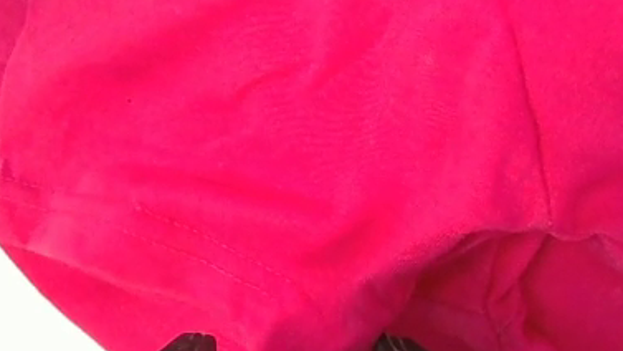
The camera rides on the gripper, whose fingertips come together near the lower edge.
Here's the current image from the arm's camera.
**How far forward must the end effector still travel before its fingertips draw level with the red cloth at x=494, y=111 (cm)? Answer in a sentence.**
The forward distance from the fingertips along the gripper's pointing direction to the red cloth is 2.3 centimeters.

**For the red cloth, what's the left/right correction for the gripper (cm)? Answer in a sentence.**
I need to move sideways to line up with the red cloth, and the move is 4.3 centimeters right.

